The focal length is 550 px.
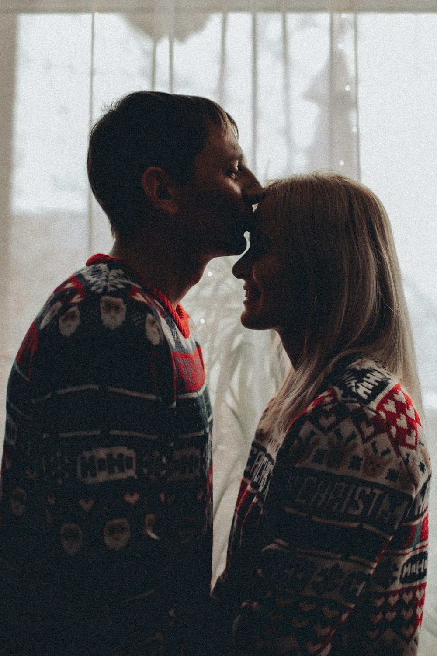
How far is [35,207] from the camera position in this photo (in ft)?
6.16

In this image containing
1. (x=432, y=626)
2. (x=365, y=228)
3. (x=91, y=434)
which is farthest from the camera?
(x=432, y=626)

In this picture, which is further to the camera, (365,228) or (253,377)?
(253,377)

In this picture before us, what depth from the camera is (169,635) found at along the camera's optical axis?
0.80 metres

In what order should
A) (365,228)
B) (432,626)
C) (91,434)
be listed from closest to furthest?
1. (91,434)
2. (365,228)
3. (432,626)

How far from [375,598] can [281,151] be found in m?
1.41

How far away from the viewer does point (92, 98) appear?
1.83 metres

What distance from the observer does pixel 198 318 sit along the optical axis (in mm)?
1808

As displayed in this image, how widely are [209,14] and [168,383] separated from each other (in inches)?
60.3

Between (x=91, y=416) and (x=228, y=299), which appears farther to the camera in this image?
(x=228, y=299)

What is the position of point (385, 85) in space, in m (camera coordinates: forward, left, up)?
(1.83, -0.55, 0.80)

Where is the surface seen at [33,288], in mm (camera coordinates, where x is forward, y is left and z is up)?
(1883, 631, 133)

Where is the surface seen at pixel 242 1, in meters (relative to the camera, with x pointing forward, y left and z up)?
(1.83, -0.08, 1.08)

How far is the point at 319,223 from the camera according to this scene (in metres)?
0.96

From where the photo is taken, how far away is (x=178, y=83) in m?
1.84

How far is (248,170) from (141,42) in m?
1.00

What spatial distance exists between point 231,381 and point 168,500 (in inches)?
36.6

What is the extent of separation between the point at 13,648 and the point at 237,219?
2.64 ft

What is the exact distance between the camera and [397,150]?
72.1 inches

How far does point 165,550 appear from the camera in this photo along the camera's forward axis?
2.77 feet

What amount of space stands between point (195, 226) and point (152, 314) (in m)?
0.28

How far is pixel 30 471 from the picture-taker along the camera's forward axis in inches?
32.2
